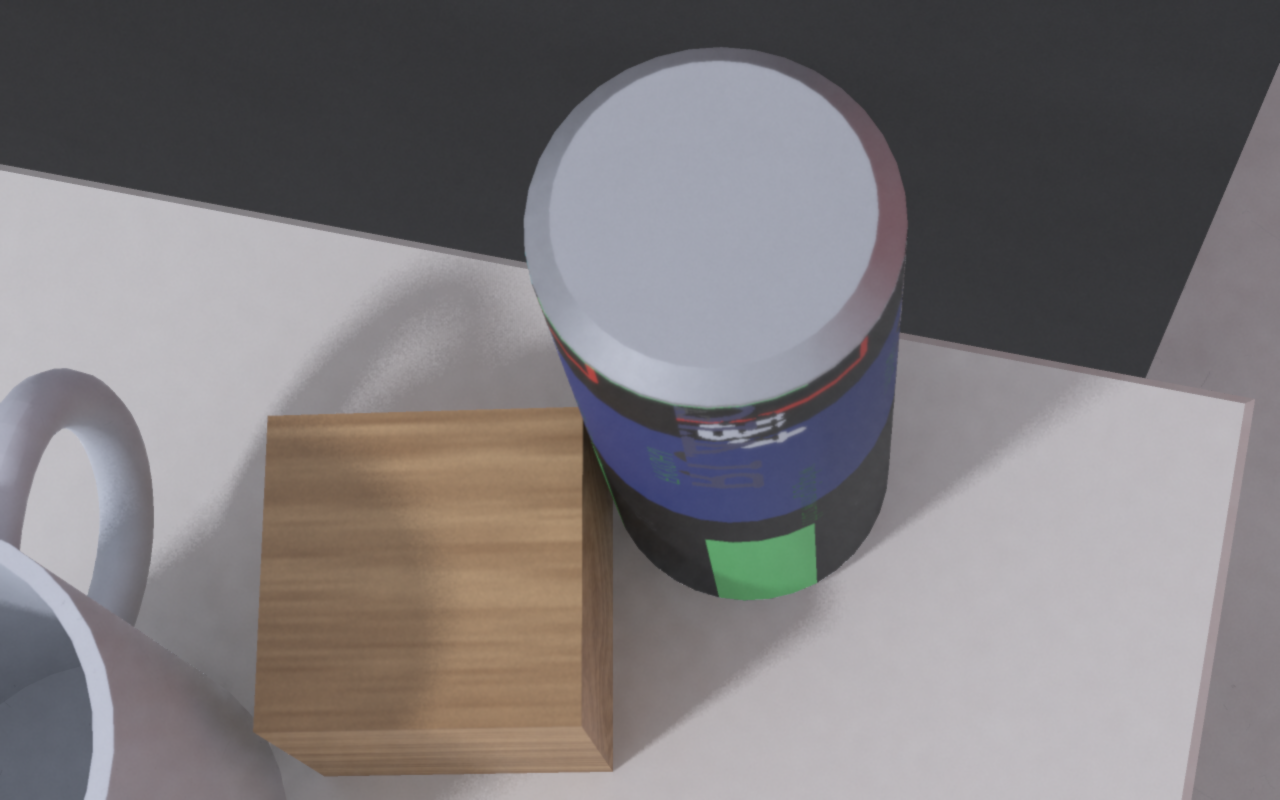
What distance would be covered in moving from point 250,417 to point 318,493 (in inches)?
2.68

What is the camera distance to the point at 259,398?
450 millimetres

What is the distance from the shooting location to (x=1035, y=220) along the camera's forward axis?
0.749 metres

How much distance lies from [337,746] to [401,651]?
26 mm

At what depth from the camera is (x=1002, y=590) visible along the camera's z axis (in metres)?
0.426

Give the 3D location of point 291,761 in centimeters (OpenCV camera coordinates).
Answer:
(-6.6, 6.8, 42.8)

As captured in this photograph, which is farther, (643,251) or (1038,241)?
(1038,241)

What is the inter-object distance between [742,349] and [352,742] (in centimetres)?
12.3

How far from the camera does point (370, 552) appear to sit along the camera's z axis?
382mm

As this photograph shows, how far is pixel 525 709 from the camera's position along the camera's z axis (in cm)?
37.2

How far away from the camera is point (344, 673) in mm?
376

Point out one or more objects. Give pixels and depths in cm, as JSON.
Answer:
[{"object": "cube", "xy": [436, 593], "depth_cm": 37.9}]

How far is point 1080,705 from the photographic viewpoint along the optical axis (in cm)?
41.9

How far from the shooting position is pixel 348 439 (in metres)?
0.388

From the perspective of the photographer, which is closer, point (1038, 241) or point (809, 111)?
point (809, 111)

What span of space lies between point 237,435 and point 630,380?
0.162 meters

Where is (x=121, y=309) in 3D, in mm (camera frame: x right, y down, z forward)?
(-105, -18, 458)

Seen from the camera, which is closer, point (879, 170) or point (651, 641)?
point (879, 170)
